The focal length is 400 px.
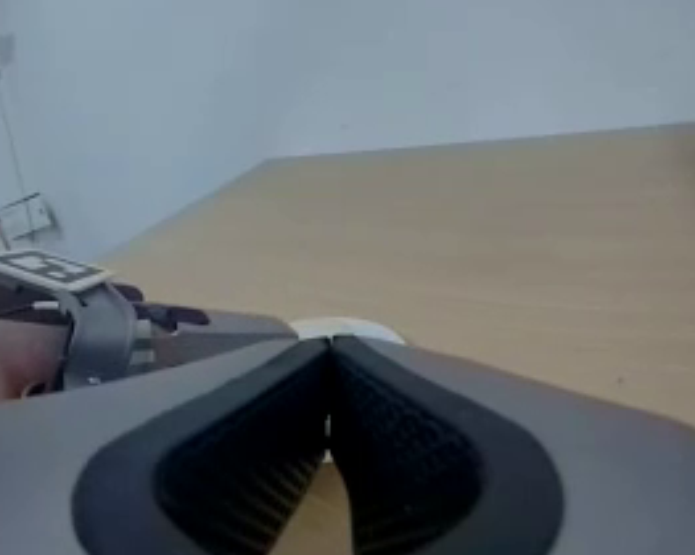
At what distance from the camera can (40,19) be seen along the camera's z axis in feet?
4.197

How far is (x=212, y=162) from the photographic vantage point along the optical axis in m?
1.098

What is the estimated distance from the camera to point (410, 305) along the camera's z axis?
36.9cm

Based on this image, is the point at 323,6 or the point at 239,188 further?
the point at 239,188

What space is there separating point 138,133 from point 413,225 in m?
1.190

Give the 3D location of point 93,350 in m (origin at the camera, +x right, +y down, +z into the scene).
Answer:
(-0.116, 0.039, 0.174)

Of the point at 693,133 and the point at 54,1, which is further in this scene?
the point at 54,1

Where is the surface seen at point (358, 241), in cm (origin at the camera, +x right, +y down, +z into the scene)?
(1.3, -4.3, 49.4)

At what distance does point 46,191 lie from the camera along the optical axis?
84.88 inches

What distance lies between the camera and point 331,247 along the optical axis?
50.3cm

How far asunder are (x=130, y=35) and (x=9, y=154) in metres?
1.734

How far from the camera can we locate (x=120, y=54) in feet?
3.521

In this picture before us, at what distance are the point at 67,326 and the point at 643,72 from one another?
28.05 inches

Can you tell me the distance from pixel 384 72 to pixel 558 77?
31.5cm

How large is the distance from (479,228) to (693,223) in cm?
21.8

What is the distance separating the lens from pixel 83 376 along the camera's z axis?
170 mm

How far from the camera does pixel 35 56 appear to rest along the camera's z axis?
1451mm

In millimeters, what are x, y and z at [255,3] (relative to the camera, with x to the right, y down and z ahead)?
(-209, -588, 722)

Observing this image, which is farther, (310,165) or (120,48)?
(120,48)

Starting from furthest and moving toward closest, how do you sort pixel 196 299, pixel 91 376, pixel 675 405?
pixel 196 299 → pixel 675 405 → pixel 91 376

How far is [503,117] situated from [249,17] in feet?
1.973

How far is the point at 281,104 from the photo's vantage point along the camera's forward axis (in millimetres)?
846

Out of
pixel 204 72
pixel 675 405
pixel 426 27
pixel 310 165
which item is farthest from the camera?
pixel 204 72
